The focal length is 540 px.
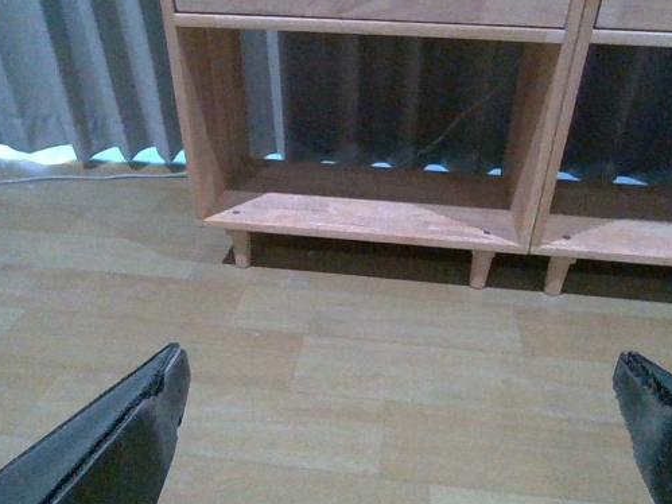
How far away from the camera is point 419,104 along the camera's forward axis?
1.128 meters

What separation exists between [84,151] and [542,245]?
114.2cm

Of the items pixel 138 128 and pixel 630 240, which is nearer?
pixel 630 240

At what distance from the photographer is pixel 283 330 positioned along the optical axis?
0.909 m

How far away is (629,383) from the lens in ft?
0.317

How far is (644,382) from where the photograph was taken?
3.66 inches

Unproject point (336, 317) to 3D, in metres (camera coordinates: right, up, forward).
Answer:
(0.001, -0.113, 0.933)

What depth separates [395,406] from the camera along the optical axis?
2.516 feet

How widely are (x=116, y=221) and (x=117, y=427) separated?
1236 millimetres

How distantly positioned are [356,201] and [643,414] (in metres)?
0.954

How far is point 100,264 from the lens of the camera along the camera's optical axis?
1077mm

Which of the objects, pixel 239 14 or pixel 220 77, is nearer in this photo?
pixel 239 14

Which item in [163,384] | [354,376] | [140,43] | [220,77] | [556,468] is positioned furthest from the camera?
[140,43]

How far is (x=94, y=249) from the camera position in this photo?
3.686 ft

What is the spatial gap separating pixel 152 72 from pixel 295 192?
48.1 centimetres

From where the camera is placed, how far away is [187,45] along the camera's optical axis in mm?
837

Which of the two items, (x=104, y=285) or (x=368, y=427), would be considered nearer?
(x=368, y=427)

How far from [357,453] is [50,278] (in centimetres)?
70.0

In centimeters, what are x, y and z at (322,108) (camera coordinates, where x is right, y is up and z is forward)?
(-2.9, 31.0, 116.5)

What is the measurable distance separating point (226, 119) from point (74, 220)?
47.7 cm

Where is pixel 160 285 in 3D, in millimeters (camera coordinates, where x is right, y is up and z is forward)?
(-329, -62, 1020)

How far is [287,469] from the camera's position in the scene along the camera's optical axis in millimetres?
683

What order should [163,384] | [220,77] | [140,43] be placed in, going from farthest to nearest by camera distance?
[140,43], [220,77], [163,384]
